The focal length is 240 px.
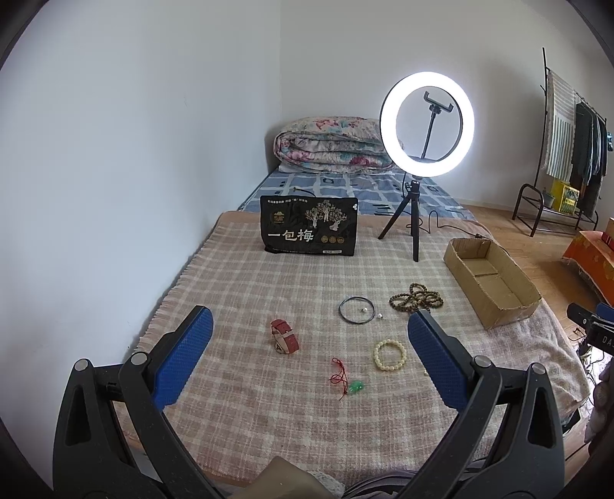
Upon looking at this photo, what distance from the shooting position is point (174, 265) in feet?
1.713

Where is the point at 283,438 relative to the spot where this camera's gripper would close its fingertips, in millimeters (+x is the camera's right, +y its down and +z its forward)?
(-32, 228, 105)

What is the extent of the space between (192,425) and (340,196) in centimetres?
95.0

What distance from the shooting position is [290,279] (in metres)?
0.522

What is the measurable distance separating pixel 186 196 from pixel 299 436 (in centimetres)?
58.7

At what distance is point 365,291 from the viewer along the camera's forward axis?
48.4cm

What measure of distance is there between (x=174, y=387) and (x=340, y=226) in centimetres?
53.0

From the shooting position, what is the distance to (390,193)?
106.3 cm

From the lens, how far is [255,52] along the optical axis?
86.1 cm

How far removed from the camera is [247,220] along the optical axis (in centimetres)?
76.7

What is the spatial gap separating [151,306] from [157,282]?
59mm

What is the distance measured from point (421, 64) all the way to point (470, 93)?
0.492m

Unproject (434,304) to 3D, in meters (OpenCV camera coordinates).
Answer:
(0.266, 0.130, 0.433)

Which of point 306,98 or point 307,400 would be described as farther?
point 306,98

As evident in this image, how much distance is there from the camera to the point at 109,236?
12.03 inches

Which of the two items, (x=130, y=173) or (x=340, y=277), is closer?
(x=130, y=173)

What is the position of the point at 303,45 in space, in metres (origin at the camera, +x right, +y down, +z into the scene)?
(-0.032, -1.440, 1.284)

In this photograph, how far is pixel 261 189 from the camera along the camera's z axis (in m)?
1.129

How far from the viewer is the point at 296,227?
58.5cm

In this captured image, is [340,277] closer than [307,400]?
No

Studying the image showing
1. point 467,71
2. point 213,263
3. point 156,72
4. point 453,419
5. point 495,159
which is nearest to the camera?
point 453,419

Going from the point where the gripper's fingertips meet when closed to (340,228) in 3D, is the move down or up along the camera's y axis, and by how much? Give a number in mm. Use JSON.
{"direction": "up", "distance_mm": 69}

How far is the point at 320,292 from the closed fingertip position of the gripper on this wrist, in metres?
0.363

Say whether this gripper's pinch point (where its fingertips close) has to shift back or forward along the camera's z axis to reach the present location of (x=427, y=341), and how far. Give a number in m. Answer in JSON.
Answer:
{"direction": "back", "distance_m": 0.045}

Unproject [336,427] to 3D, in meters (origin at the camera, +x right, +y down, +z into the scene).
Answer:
(0.040, 0.253, 0.250)

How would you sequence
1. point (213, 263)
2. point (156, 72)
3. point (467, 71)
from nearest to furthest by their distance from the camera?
point (156, 72)
point (213, 263)
point (467, 71)

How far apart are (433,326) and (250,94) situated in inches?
44.73
